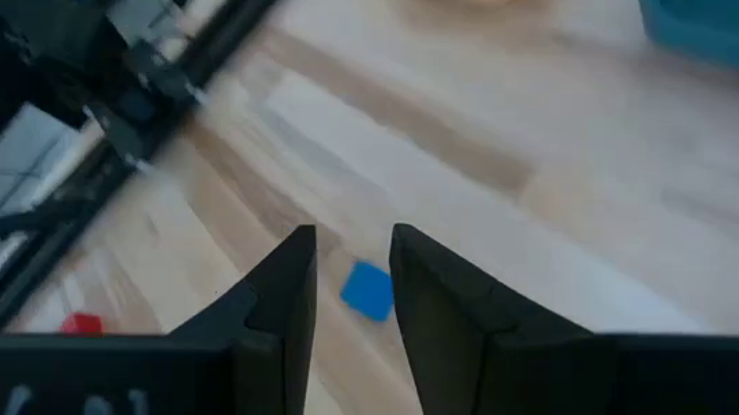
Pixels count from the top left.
Query: If you numbered the blue block seen at x=366, y=295 and the red block seen at x=86, y=320 from left to right, which would get number 1: the red block seen at x=86, y=320 or the blue block seen at x=366, y=295?
a. the blue block
b. the red block
Result: b
Query: Suppose a pointer is wrongly resting on the red block seen at x=86, y=320 instead of the blue block seen at x=366, y=295. To fix it, should it slide left or right in the picture?
a. right
b. left
Result: a
